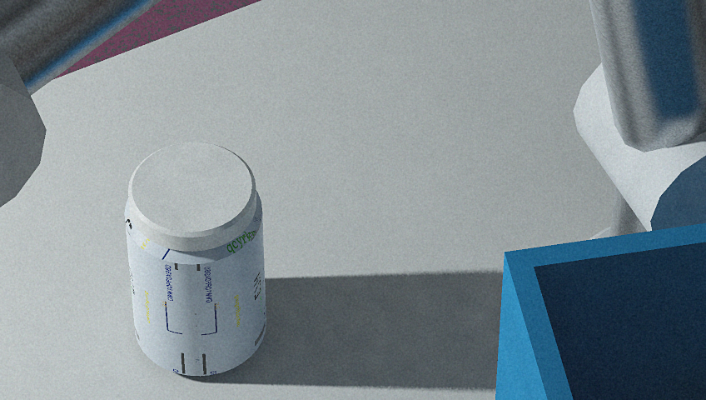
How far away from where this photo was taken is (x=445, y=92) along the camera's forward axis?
1693 mm

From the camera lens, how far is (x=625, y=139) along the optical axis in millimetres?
1436

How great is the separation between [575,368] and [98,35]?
1.274 feet

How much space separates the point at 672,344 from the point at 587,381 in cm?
4.5

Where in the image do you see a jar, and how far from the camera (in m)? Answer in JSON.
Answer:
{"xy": [196, 258], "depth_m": 1.475}

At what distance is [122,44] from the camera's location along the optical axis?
279.1 centimetres

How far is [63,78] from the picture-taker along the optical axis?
5.579 ft

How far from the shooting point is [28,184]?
5.395 ft

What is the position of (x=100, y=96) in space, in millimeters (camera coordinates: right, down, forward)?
(-149, -61, 1691)

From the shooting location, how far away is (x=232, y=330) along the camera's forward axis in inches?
60.01

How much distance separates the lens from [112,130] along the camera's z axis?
1.673m

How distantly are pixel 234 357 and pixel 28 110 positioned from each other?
516mm

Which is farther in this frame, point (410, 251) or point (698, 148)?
point (410, 251)

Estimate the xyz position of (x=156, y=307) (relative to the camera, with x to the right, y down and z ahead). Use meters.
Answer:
(-0.104, 0.057, 1.511)

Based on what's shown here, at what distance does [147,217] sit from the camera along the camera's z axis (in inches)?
57.87

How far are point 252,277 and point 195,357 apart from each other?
5.8cm

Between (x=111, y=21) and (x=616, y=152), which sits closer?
(x=111, y=21)

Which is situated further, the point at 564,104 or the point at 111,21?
the point at 564,104
